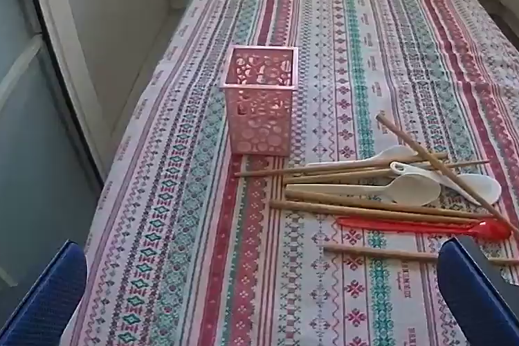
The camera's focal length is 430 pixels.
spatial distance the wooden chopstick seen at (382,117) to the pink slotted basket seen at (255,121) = 160 millimetres
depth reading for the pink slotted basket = 455 millimetres
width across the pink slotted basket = 68 millimetres
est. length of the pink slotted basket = 121 millimetres
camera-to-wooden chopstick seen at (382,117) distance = 503 millimetres
